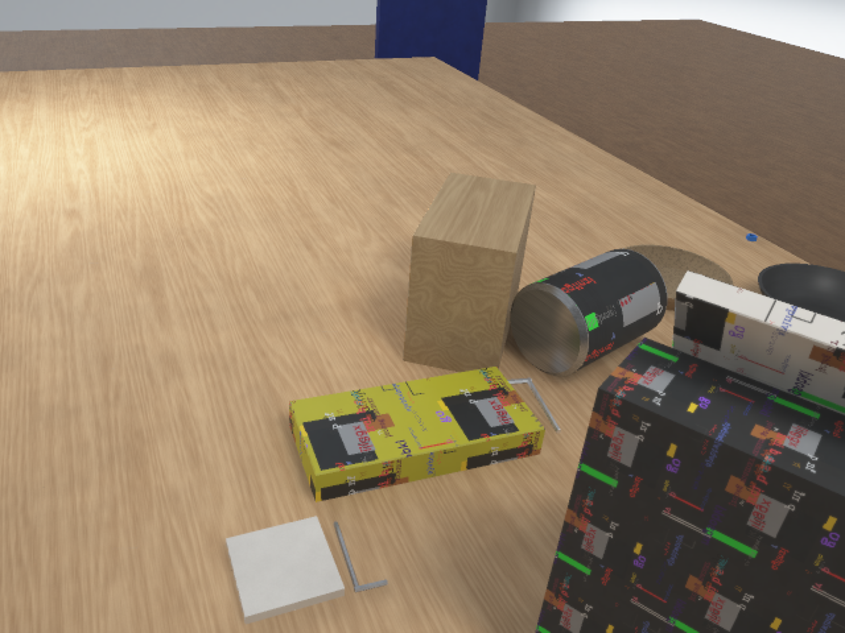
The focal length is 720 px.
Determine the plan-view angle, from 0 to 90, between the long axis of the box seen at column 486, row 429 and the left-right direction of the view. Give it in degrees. 21°
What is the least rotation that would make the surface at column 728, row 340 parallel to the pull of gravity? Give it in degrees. 32°
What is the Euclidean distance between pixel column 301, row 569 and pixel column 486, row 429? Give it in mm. 148 mm
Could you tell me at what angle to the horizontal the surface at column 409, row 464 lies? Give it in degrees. 90°
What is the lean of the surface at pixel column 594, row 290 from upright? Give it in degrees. 65°
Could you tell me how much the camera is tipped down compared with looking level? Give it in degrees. 32°
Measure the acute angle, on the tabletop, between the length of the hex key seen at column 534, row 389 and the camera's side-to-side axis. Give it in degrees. 76°
